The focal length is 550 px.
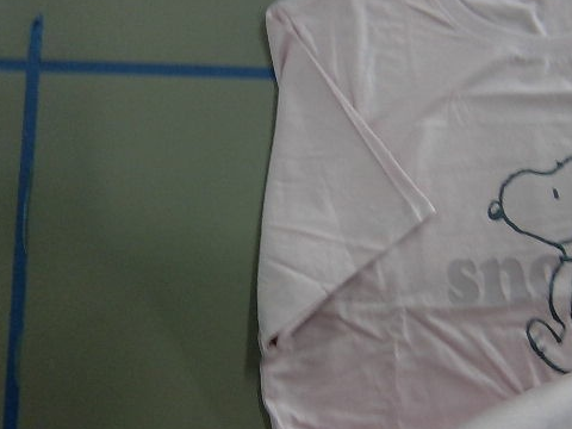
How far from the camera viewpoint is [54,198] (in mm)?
426

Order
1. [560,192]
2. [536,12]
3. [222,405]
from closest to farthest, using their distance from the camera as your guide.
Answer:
1. [222,405]
2. [560,192]
3. [536,12]

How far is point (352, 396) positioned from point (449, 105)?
245mm

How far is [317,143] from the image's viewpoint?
0.44m

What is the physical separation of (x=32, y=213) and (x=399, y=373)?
0.981 ft

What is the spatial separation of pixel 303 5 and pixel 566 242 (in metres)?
0.29

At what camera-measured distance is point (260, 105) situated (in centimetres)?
44.6

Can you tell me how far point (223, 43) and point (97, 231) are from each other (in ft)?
0.59

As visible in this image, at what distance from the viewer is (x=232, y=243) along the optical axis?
42.5 cm

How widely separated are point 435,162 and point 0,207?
0.34m

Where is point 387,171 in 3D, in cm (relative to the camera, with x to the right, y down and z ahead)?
(8.1, -3.5, 43.9)

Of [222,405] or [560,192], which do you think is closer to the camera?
[222,405]

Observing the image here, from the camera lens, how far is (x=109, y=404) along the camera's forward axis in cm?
40.1

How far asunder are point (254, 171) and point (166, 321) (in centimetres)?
13.2

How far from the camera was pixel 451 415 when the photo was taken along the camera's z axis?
406 millimetres

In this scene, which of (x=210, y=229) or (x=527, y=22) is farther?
(x=527, y=22)

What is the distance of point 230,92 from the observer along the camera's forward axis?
44.7cm

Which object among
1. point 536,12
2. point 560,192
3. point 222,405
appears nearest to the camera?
point 222,405

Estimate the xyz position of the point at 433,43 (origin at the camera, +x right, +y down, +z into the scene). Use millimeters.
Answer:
(123, -143, 461)

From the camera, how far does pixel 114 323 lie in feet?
1.35

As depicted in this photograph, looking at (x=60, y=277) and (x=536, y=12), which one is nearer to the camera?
(x=60, y=277)

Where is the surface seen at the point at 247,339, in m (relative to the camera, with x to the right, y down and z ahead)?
(-0.029, 0.093, 0.413)

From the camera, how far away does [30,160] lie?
43.1 cm
